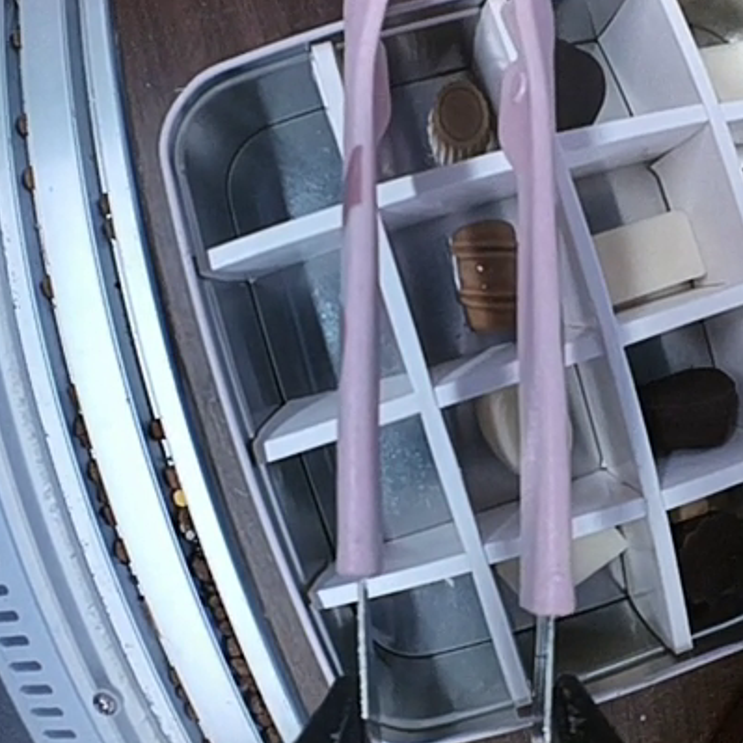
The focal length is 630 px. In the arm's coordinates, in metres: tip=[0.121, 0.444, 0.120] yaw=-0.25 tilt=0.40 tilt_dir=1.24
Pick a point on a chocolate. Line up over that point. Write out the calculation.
Chocolate: at (691, 406)
Where the gripper would land: (448, 583)
Error right in the image ≈ 0.068 m
Error up in the image ≈ 0.040 m
Image right, in the arm's axes = (cos(yaw), sin(yaw)) = (cos(-0.25), sin(-0.25)) = (0.969, -0.247)
Image up, in the arm's axes = (-sin(yaw), cos(yaw)) = (0.247, 0.969)
Move = error right * image right + error up * image up = 0.068 * (0.969, -0.247) + 0.040 * (0.247, 0.969) = (0.076, 0.022) m
Target = tip + move = (0.121, 0.444) + (0.076, 0.022) = (0.197, 0.466) m
Length of the move = sqrt(0.076^2 + 0.022^2) = 0.079 m
Already lined up (within 0.02 m)? 0.079 >= 0.02, so no
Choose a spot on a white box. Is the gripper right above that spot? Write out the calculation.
White box: at (650, 256)
Where the gripper would land: (448, 583)
Error right in the image ≈ 0.060 m
Error up in the image ≈ 0.083 m
Image right, in the arm's axes = (cos(yaw), sin(yaw)) = (cos(-0.25), sin(-0.25)) = (0.969, -0.247)
Image up, in the arm's axes = (-sin(yaw), cos(yaw)) = (0.247, 0.969)
Move = error right * image right + error up * image up = 0.060 * (0.969, -0.247) + 0.083 * (0.247, 0.969) = (0.079, 0.066) m
Target = tip + move = (0.121, 0.444) + (0.079, 0.066) = (0.200, 0.510) m
Length of the move = sqrt(0.079^2 + 0.066^2) = 0.103 m
Lined up (within 0.02 m)? 0.103 >= 0.02, so no
